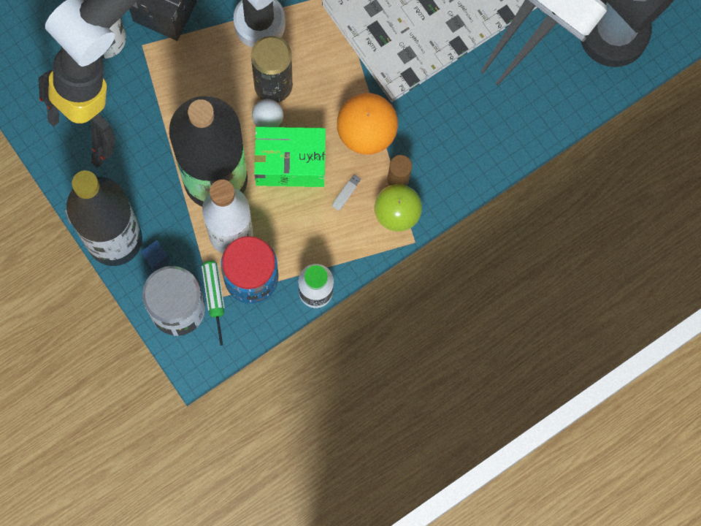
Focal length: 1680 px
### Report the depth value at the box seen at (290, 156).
Its depth is about 2.23 m.

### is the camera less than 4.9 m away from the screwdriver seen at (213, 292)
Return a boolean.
True

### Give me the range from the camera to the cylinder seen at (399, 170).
I'd estimate 2.22 m.

